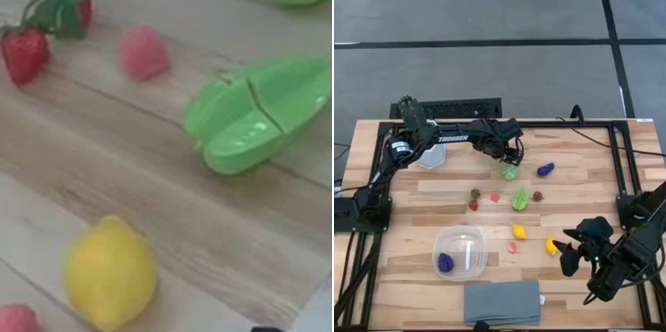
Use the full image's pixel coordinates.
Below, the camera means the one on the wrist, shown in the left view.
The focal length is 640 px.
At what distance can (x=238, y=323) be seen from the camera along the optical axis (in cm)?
29.8

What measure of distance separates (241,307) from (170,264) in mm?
42

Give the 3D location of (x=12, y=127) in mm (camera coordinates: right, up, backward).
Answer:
(-97, 25, -402)

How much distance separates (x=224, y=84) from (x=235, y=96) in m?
0.014

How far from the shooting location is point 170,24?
16.75 inches

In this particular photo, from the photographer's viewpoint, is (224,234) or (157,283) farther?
(224,234)

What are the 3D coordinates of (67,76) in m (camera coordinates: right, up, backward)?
(-0.064, 0.057, -0.418)

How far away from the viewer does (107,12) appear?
44.6 centimetres

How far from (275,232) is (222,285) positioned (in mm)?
37

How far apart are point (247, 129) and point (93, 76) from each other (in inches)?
5.12

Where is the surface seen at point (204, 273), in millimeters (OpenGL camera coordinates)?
(18, -52, -317)

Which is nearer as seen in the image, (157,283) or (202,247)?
(157,283)

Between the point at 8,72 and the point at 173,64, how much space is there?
10.6cm

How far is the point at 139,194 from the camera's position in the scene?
1.153 ft

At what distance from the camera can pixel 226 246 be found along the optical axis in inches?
12.73

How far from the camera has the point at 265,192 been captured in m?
0.337

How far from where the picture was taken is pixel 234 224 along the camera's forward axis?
0.330 metres

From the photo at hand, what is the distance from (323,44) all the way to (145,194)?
0.131 metres

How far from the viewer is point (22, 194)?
1.207 ft

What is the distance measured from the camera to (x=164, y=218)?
13.37 inches
